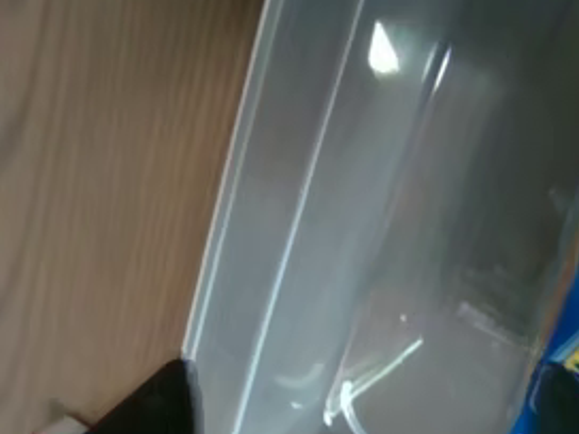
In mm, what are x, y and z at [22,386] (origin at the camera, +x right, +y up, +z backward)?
(-164, -104, -458)

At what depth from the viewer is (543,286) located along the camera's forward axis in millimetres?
238

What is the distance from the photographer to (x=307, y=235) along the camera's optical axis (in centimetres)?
29.4

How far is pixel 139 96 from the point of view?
330 mm

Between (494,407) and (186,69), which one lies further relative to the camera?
(186,69)

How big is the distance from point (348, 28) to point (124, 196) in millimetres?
155

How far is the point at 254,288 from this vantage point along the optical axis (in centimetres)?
32.0

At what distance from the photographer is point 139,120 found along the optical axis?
33.4 centimetres

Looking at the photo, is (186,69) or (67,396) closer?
(186,69)

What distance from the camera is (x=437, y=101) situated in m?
0.243

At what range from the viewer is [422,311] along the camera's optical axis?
270mm

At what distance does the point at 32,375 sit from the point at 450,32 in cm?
33.9

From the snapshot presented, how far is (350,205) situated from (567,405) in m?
0.199

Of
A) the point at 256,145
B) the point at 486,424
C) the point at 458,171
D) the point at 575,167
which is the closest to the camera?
the point at 575,167

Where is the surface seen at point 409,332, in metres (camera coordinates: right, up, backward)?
(0.049, -0.046, -0.276)

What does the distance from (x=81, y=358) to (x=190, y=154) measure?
15.8 centimetres

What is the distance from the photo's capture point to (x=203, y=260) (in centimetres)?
33.5

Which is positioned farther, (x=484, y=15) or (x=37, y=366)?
(x=37, y=366)

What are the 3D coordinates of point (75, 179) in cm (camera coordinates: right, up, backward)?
(-11.0, 2.0, -37.4)

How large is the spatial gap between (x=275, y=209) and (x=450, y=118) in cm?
9.2

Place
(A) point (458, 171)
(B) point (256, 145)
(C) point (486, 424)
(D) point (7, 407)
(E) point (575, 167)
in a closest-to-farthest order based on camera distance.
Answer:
(E) point (575, 167)
(A) point (458, 171)
(C) point (486, 424)
(B) point (256, 145)
(D) point (7, 407)

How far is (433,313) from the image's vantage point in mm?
268

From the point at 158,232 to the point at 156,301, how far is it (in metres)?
0.038
